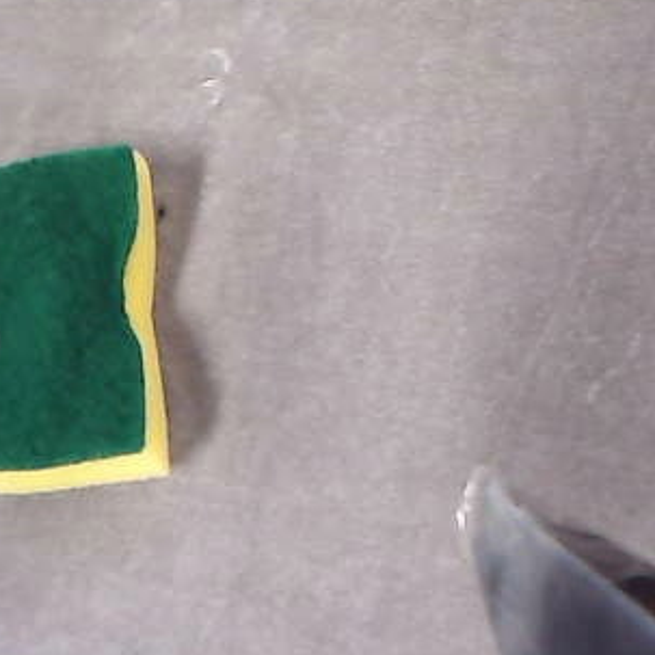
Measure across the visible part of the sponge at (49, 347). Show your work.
Actual size ≈ 10.4 cm
Edge pixels: (41, 156), (56, 488)
Size in pixels = √((56 - 41)² + (488 - 156)²) = 332 px
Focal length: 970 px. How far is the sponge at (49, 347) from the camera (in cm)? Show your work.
Depth = focal length × actual size / size in pixels = 970 × 10.4 / 332 = 30.4 cm
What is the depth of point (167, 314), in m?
0.32
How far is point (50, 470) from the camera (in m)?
0.27
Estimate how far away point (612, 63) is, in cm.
29.2
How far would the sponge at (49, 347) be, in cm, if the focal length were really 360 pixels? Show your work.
Depth = focal length × actual size / size in pixels = 360 × 10.4 / 332 = 11.3 cm
